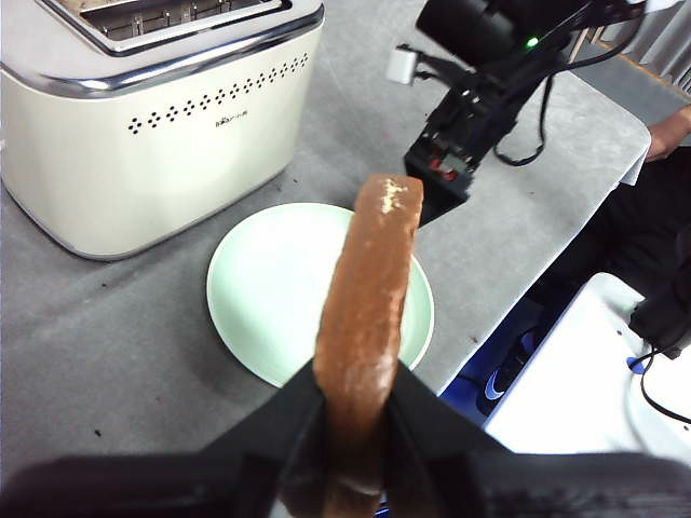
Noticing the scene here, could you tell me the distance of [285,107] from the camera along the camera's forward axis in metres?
0.43

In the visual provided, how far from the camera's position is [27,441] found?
0.32 meters

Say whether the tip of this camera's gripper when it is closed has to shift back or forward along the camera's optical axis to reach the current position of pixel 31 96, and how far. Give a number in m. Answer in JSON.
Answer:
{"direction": "forward", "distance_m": 0.144}

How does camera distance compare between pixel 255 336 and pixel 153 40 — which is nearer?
pixel 153 40

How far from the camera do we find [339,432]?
9.6 cm

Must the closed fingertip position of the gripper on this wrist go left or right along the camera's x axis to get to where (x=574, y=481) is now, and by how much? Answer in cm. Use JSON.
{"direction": "right", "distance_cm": 2.4}

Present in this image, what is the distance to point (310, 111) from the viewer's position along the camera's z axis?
0.61m

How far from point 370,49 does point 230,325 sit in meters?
0.52

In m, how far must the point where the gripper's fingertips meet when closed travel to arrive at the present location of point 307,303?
0.30

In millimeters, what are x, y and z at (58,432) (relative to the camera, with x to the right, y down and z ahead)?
(-196, 115, 328)

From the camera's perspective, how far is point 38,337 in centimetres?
36.1

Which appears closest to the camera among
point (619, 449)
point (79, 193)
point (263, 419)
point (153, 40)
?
point (263, 419)

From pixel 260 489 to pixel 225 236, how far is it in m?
0.39

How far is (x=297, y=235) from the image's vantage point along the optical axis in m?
0.47

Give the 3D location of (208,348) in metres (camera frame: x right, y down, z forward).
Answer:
(-0.115, 0.070, 0.391)

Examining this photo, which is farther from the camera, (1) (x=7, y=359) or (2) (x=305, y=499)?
(1) (x=7, y=359)

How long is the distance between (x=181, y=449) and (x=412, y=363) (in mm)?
189

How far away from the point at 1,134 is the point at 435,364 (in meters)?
0.38

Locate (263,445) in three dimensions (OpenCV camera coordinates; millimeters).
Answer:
(-15, 30, 80)

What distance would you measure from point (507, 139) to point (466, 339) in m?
0.36

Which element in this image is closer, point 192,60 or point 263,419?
point 263,419

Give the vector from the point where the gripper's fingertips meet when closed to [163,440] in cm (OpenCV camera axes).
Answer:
(-13.1, 9.9, 20.9)

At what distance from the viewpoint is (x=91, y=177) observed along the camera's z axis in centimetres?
32.4

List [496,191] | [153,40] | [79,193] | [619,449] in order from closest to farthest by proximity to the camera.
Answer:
[153,40] → [79,193] → [619,449] → [496,191]

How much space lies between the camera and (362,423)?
95mm

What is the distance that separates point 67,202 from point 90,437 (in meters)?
0.16

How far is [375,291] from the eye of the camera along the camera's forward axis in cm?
9.9
